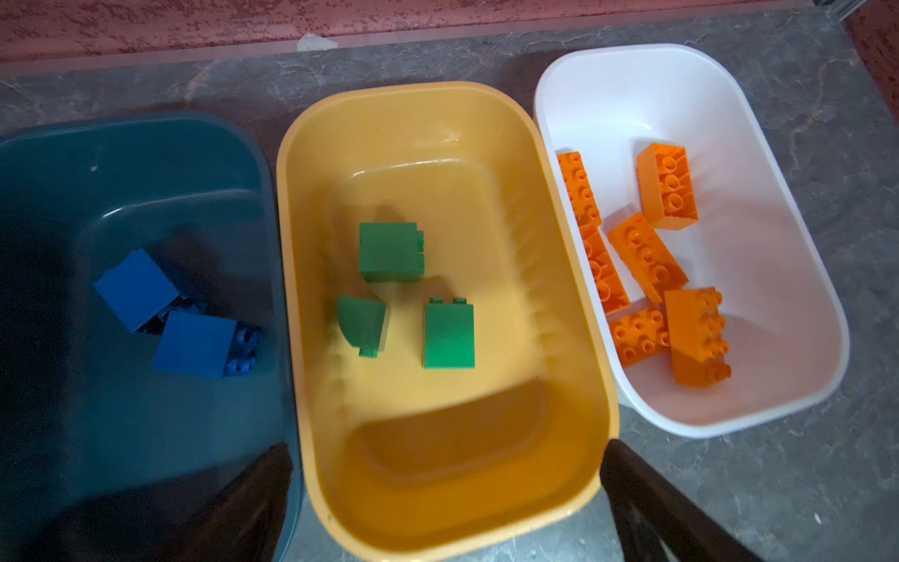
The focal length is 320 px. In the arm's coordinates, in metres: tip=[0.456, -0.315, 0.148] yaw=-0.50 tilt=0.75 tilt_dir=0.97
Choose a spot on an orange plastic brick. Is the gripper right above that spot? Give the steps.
Orange plastic brick: pixel (697, 322)
Going straight down, the gripper lands at: (425, 413)
Gap right in the image ≈ 0.186 m
Gap up in the image ≈ 0.055 m
Image right, in the arm's axes = (cos(yaw), sin(yaw)) = (cos(-0.50), sin(-0.50)) = (0.878, -0.479)
Image up, in the arm's axes = (-sin(yaw), cos(yaw)) = (0.479, 0.878)
Move = gap right · image right + gap up · image up = 0.186 · (0.878, -0.479) + 0.055 · (0.479, 0.878) = (0.190, -0.041) m
Target = tip + move = (0.456, -0.315) + (0.190, -0.041) = (0.646, -0.356) m
Length of the move = √(0.190² + (-0.041)²) = 0.194 m
Lined up (within 0.02 m)? 0.194 ≥ 0.02, so no
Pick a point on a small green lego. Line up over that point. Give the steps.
Small green lego: pixel (447, 319)
Going straight down, the gripper lands at: (425, 413)
Gap right in the image ≈ 0.012 m
Gap up in the image ≈ 0.055 m
Image right, in the arm's axes = (cos(yaw), sin(yaw)) = (cos(-0.50), sin(-0.50)) = (0.878, -0.479)
Image up, in the arm's axes = (-sin(yaw), cos(yaw)) = (0.479, 0.878)
Move = gap right · image right + gap up · image up = 0.012 · (0.878, -0.479) + 0.055 · (0.479, 0.878) = (0.037, 0.043) m
Target = tip + move = (0.456, -0.315) + (0.037, 0.043) = (0.493, -0.272) m
Length of the move = √(0.037² + 0.043²) = 0.057 m
Lined up before moving (within 0.02 m)? 0.057 ≥ 0.02, so no
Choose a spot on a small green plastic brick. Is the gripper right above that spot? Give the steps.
Small green plastic brick: pixel (391, 242)
Going straight down, the gripper lands at: (425, 413)
Gap right in the image ≈ -0.026 m
Gap up in the image ≈ 0.102 m
Image right, in the arm's axes = (cos(yaw), sin(yaw)) = (cos(-0.50), sin(-0.50)) = (0.878, -0.479)
Image up, in the arm's axes = (-sin(yaw), cos(yaw)) = (0.479, 0.878)
Move = gap right · image right + gap up · image up = -0.026 · (0.878, -0.479) + 0.102 · (0.479, 0.878) = (0.026, 0.102) m
Target = tip + move = (0.456, -0.315) + (0.026, 0.102) = (0.482, -0.213) m
Length of the move = √(0.026² + 0.102²) = 0.105 m
Lined up (within 0.02 m)? 0.105 ≥ 0.02, so no
